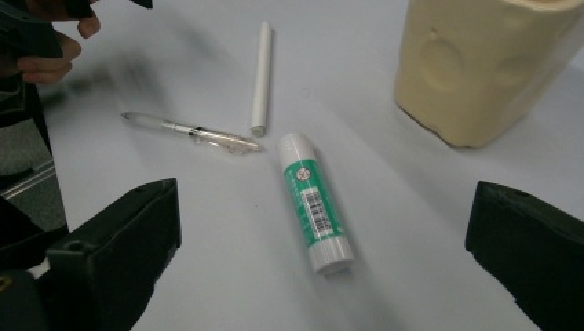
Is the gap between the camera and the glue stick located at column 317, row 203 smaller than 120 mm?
no
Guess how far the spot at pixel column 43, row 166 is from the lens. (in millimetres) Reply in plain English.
1196 mm.
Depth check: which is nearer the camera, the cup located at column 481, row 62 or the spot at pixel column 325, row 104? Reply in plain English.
Pretty sure it's the cup located at column 481, row 62.
